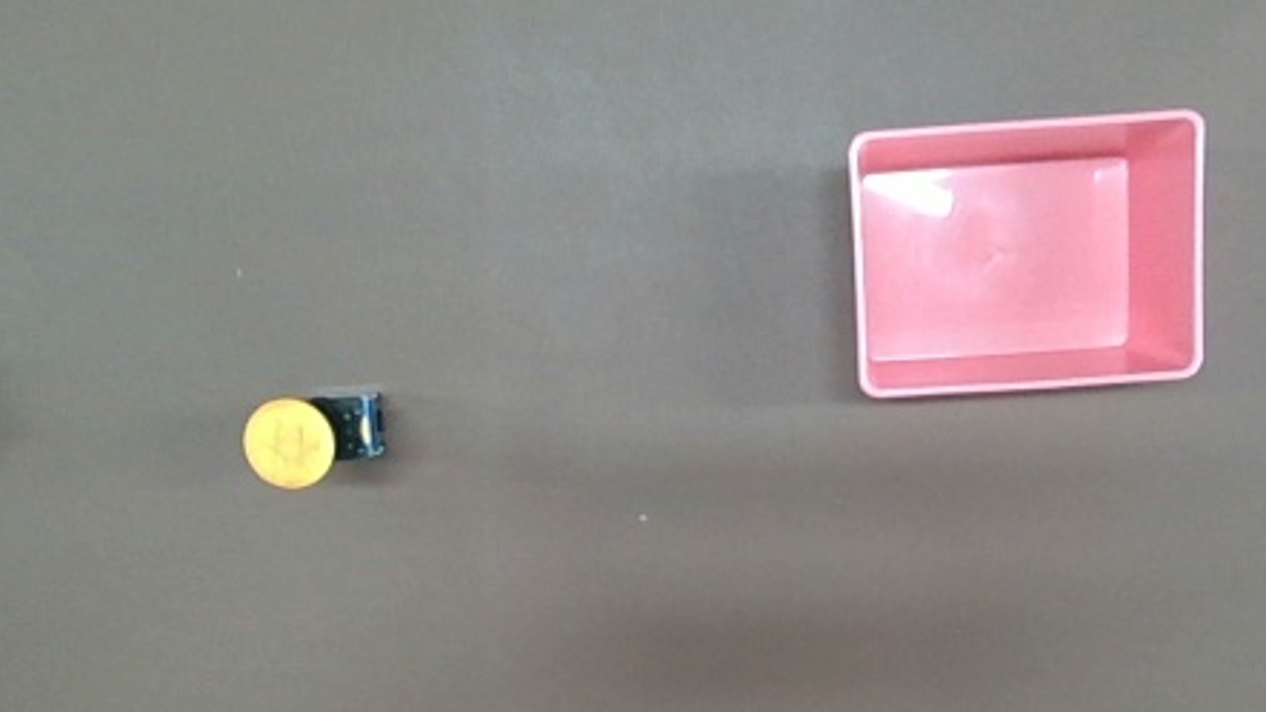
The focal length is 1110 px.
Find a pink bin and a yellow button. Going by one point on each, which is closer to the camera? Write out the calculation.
Pink bin: at (1024, 247), depth: about 52.3 cm
Yellow button: at (290, 441), depth: about 47.1 cm
Compare the depths: 47.1 < 52.3
Answer: yellow button
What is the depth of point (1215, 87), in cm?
50.8
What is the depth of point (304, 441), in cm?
47.2
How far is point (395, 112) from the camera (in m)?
0.520
